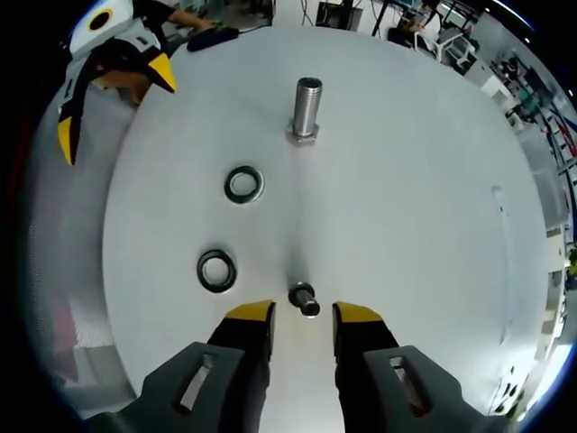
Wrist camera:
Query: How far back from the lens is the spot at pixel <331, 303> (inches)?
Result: about 5.5 inches
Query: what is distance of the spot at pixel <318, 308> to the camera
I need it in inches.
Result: about 3.4 inches
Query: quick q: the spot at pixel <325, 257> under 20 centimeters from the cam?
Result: yep
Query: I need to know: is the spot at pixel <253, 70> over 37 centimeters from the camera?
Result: nope
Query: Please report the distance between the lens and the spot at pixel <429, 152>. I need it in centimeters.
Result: about 19.1 centimeters
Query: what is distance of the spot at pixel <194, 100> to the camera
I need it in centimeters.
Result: about 18.8 centimeters
